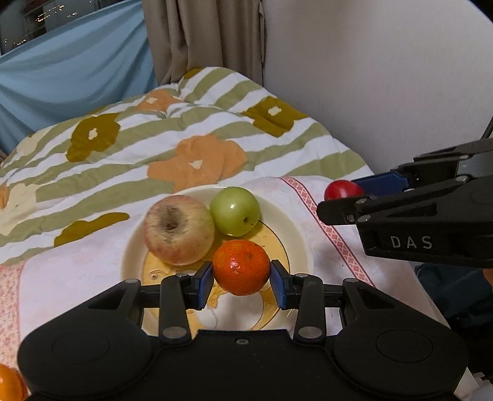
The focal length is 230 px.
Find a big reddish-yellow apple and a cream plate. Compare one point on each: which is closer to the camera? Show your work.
Big reddish-yellow apple: at (178, 230), depth ≈ 20.7 cm
Cream plate: at (279, 212), depth ≈ 26.0 cm
Depths: 20.7 < 26.0
Closer to the camera: big reddish-yellow apple
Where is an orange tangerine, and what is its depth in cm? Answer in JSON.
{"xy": [241, 266], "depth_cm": 13.3}
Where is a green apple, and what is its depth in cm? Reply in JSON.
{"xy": [235, 210], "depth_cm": 23.8}
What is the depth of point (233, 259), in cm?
13.5
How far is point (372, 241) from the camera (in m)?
0.10
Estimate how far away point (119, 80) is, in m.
1.04
